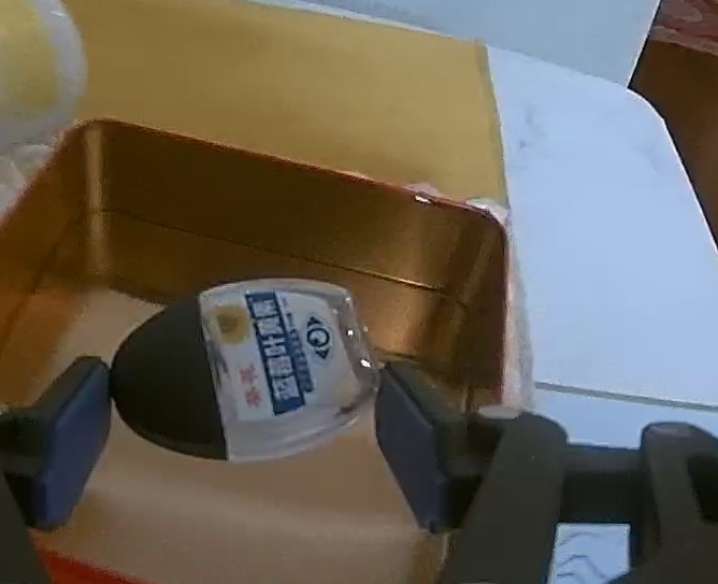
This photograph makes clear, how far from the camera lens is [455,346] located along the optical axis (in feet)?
1.120

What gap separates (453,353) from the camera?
0.340 m

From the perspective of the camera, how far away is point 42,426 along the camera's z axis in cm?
10.3

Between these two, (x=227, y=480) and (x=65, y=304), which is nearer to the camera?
(x=227, y=480)

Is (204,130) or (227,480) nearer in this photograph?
(227,480)

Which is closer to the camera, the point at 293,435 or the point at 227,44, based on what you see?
the point at 293,435

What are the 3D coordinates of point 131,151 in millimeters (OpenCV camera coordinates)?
(-95, -58, 321)

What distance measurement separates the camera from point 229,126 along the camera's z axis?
425 mm

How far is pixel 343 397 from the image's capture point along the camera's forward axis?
150mm

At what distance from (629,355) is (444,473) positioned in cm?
28.7

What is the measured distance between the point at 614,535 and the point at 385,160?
23.0cm

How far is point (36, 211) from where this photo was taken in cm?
29.1

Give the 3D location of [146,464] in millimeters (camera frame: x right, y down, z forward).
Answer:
(-77, 65, 285)

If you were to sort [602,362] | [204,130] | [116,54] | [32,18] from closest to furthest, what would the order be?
[32,18] < [602,362] < [204,130] < [116,54]

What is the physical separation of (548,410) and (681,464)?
0.257m

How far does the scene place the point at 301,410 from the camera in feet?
0.483

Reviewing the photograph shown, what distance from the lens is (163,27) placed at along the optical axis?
477 millimetres

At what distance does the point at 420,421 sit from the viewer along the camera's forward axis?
120mm

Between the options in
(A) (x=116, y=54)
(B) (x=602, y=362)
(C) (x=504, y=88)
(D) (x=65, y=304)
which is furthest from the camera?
(C) (x=504, y=88)

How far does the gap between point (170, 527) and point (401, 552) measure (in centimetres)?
8.3

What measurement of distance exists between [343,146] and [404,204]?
122mm

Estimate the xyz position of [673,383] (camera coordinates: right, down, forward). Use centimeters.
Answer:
(15.2, 4.6, 36.4)

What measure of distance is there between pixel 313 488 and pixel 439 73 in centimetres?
30.1
